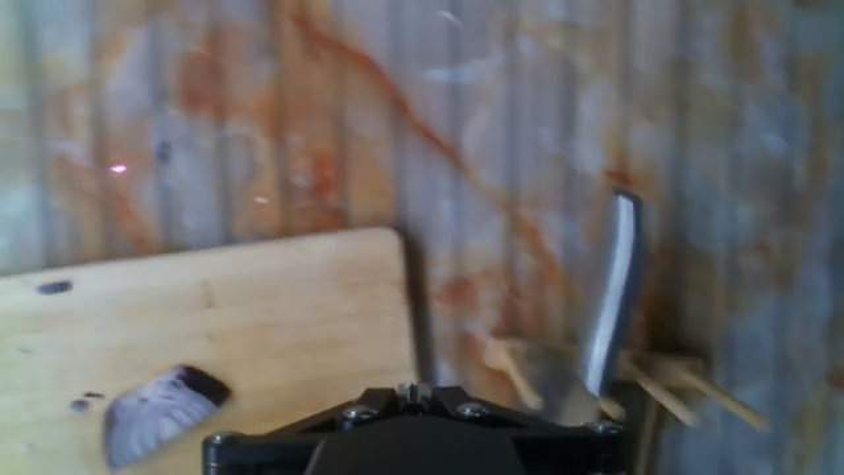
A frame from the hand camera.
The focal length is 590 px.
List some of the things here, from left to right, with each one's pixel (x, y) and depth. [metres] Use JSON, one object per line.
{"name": "wooden cutting board", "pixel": [297, 329], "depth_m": 0.404}
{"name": "silver knife", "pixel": [570, 392], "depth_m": 0.433}

